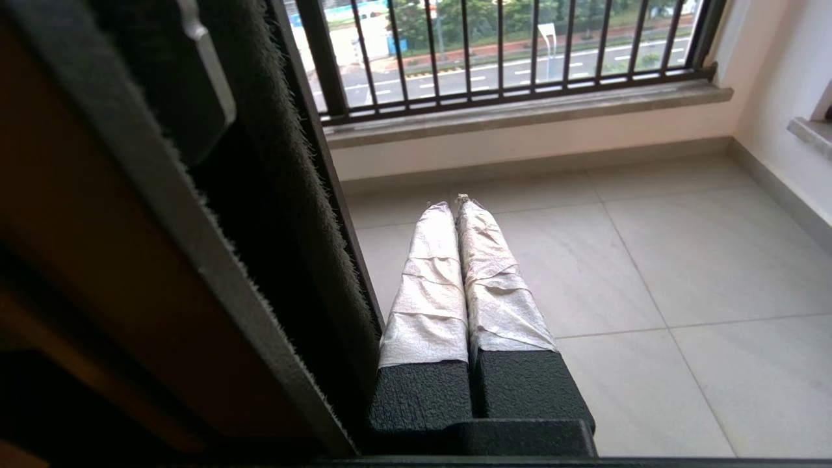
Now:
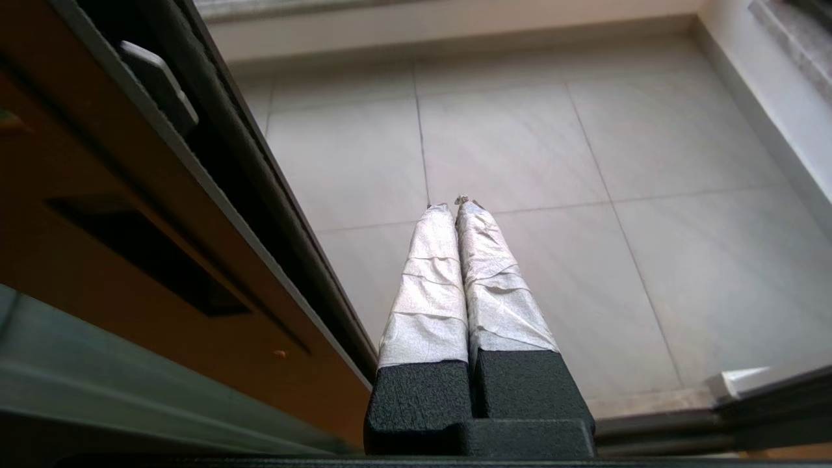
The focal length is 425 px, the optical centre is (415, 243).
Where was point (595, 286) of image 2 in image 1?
[663, 431]
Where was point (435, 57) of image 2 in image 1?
[469, 181]
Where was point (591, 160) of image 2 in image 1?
[639, 282]
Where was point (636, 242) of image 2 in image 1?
[706, 376]
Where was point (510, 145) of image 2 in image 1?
[549, 266]
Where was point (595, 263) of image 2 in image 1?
[658, 401]
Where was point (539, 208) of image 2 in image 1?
[586, 334]
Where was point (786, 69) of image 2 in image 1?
out of view
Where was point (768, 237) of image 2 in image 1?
out of view
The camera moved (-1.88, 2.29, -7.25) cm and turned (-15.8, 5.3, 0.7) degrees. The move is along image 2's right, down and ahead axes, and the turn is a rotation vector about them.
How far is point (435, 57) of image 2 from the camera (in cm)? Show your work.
Same point in image 1: (469, 181)
Lens distortion: small
Without the rotation = (469, 181) rotated by (15.8, -5.3, -0.7) degrees = (430, 53)
Parallax in x = 430 - 435 = -5 px, too small to triangulate
Depth: about 178.7 cm
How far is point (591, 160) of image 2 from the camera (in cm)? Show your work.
Same point in image 1: (639, 282)
Lens distortion: small
Without the rotation = (639, 282) rotated by (15.8, -5.3, -0.7) degrees = (593, 162)
Parallax in x = 593 - 591 = 2 px, too small to triangulate
Depth: about 148.5 cm
